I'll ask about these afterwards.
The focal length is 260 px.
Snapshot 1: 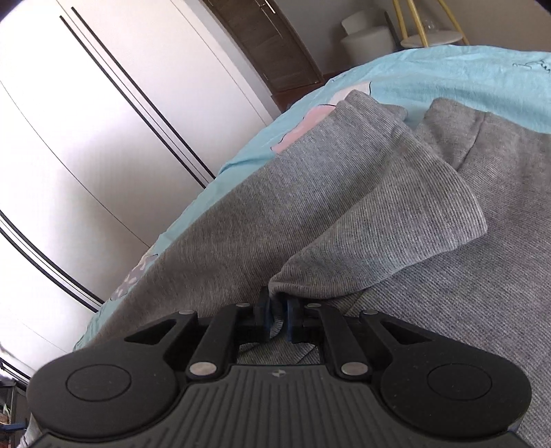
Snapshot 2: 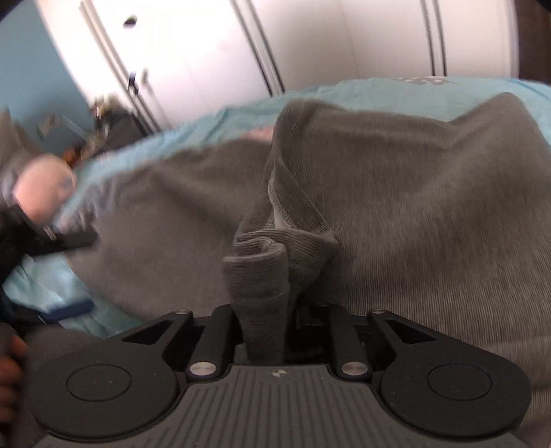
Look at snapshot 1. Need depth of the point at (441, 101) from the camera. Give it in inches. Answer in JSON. {"value_in": 5.9}
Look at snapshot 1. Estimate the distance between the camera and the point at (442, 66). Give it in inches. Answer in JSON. {"value_in": 7.7}
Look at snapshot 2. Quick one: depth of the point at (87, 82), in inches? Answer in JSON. {"value_in": 43.9}
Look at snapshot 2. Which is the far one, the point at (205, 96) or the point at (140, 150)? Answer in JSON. {"value": "point at (205, 96)"}
